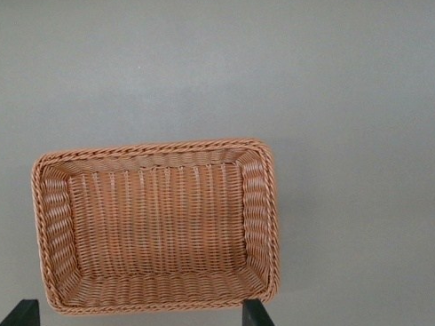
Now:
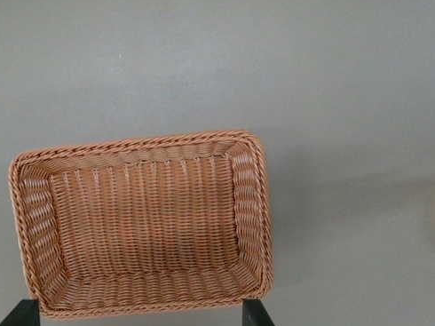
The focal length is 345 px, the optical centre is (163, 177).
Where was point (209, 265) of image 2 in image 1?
[218, 268]
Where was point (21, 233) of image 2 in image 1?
[40, 230]
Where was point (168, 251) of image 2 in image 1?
[178, 254]
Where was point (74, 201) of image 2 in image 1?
[90, 202]
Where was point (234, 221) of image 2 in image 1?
[243, 226]
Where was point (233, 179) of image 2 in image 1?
[243, 186]
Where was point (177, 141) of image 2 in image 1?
[191, 147]
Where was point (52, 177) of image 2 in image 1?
[71, 178]
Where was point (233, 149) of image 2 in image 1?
[243, 157]
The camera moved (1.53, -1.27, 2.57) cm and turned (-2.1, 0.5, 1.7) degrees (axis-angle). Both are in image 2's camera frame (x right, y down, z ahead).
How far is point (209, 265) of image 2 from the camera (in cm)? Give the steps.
In image 1: (218, 268)
Lens distortion: small
With the camera's turn undone = (218, 268) rotated by (2.1, -0.5, -1.7) degrees = (217, 253)
Shift in y = 253 - 265 = -12 px
Pixels from centre = 253 - 177 = 76 px
Depth = (focal length · move down - pixels from centre · move ahead) / shift = (345 · (-1.27) - 76 · 2.57) / (-12) = (-438.15 - 195.32) / (-12) = -633.47 / (-12) = 52.8 cm
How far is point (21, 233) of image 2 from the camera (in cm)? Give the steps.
In image 1: (40, 230)
Lens distortion: small
With the camera's turn undone = (40, 230) rotated by (2.1, -0.5, -1.7) degrees = (39, 221)
Shift in x = 39 - 21 = 18 px
Pixels from centre = 39 - 163 = -124 px
Depth = (focal length · move right - pixels from centre · move ahead) / shift = (345 · 1.53 - (-124) · 2.57) / 18 = (527.85 - (-318.68)) / 18 = 846.53 / 18 = 47.0 cm
